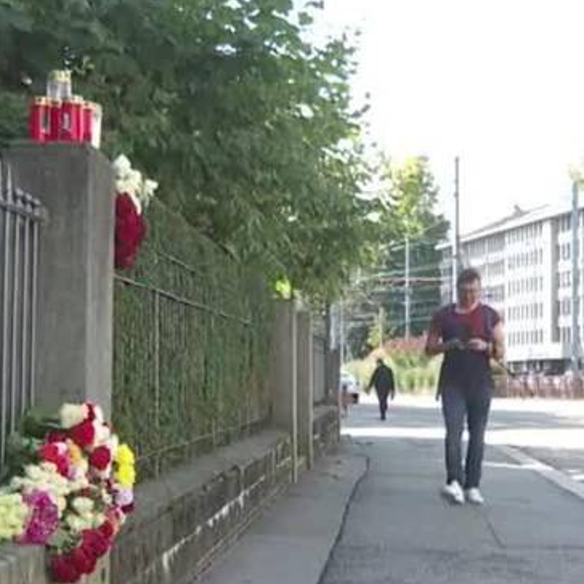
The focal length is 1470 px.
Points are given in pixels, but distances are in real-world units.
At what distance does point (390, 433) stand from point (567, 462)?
9104 mm

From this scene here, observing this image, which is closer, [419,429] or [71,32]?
[71,32]

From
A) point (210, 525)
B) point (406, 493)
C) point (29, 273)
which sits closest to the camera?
point (29, 273)

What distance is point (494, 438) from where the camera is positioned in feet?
86.2

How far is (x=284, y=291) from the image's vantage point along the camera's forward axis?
17505mm

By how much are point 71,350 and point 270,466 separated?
6570mm

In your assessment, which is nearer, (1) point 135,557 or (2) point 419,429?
(1) point 135,557

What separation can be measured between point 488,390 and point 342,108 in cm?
346

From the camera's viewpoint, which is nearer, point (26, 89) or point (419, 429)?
point (26, 89)

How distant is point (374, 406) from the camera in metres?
53.4

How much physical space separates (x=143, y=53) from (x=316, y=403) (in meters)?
12.2

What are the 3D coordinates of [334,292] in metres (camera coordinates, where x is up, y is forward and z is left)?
(-0.01, 18.39, -0.53)

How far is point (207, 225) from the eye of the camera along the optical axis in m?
10.8

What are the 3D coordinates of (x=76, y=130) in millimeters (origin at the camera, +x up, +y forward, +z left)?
(599, 5584, 802)

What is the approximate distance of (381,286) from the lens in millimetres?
78932

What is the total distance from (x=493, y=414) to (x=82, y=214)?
126 feet

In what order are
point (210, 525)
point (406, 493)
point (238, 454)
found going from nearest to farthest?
point (210, 525) → point (238, 454) → point (406, 493)

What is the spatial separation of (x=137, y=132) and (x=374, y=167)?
35.0ft

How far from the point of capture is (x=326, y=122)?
479 inches

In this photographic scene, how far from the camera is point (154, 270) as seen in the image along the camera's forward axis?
7486 mm

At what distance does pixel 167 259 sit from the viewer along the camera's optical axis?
7.86 metres

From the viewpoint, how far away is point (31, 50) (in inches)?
331

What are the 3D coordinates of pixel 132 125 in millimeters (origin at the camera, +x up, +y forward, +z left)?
(947, 8547, 910)
